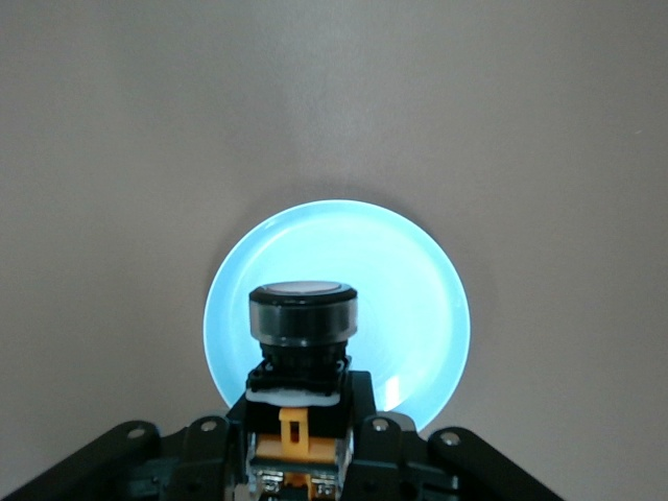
pixel (x=214, y=100) depth value:
28.2 centimetres
the orange switch at (x=294, y=447) depth value:
12.0 centimetres
closer to camera (pixel (x=367, y=410) vs pixel (x=310, y=144)):
pixel (x=367, y=410)
camera depth of pixel (x=650, y=143):
29.2 centimetres
est. distance the orange switch at (x=294, y=447) to pixel (x=506, y=362):
23.7 centimetres
pixel (x=312, y=192) observed depth:
29.0 centimetres
